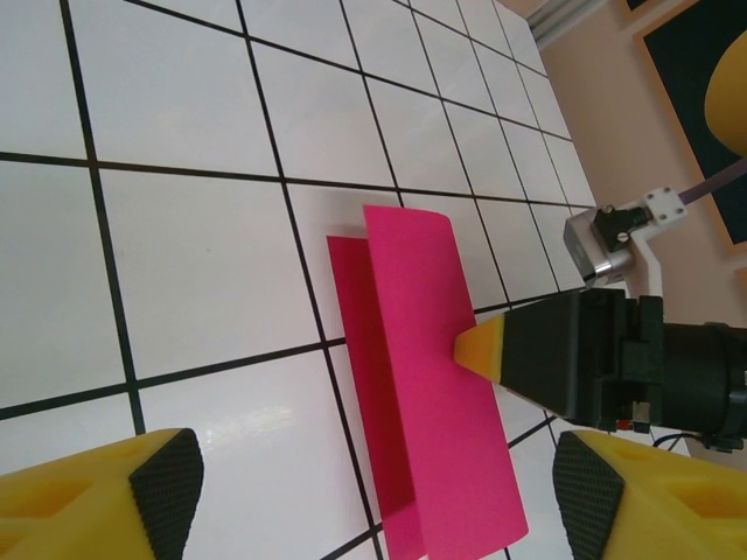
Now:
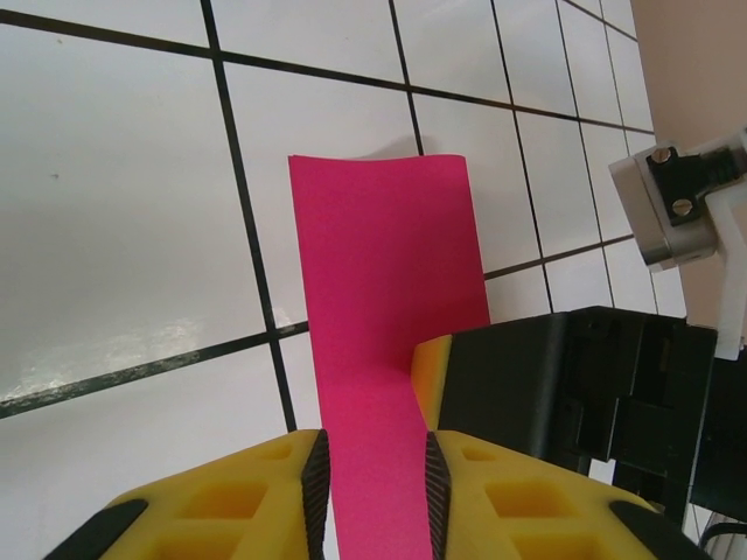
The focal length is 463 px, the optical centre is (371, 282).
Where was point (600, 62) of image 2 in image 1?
[541, 158]
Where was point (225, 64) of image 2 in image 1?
[288, 185]
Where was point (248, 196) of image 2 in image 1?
[305, 261]
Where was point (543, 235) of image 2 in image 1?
[507, 286]
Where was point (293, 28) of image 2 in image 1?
[324, 160]
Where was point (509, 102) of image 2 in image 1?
[470, 193]
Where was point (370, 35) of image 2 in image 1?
[370, 159]
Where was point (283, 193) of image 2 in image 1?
[325, 258]
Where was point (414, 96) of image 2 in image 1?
[402, 195]
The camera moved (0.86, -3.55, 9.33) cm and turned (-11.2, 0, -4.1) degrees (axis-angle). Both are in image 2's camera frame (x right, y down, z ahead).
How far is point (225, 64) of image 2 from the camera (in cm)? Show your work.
Same point in image 1: (288, 185)
Lens distortion: small
Corrected for the turn = (288, 185) rotated by (11.2, 0, 4.1) degrees = (294, 79)
Parallax in x = 294 - 225 = 69 px
Pixels from centre = 294 - 371 = -77 px
Depth = (focal length * move right - pixels from centre * move ahead) / parallax = (463 * 0.86 - (-77) * 9.33) / 69 = (398.18 - (-718.41)) / 69 = 1116.59 / 69 = 16.2 cm
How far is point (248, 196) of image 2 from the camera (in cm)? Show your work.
Same point in image 1: (305, 261)
Lens distortion: small
Corrected for the turn = (305, 261) rotated by (11.2, 0, 4.1) degrees = (308, 163)
Parallax in x = 308 - 248 = 60 px
Pixels from centre = 308 - 371 = -63 px
Depth = (focal length * move right - pixels from centre * move ahead) / parallax = (463 * 0.86 - (-63) * 9.33) / 60 = (398.18 - (-587.79)) / 60 = 985.97 / 60 = 16.4 cm
